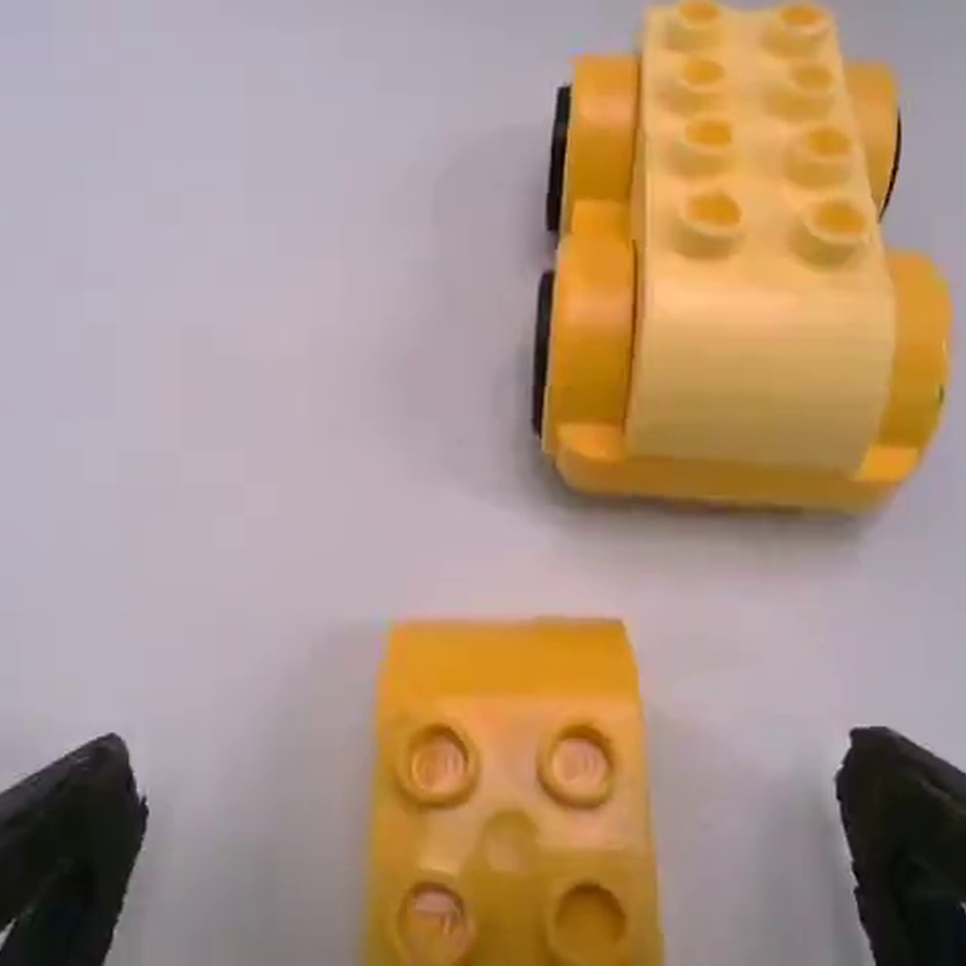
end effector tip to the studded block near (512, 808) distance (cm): 0.8
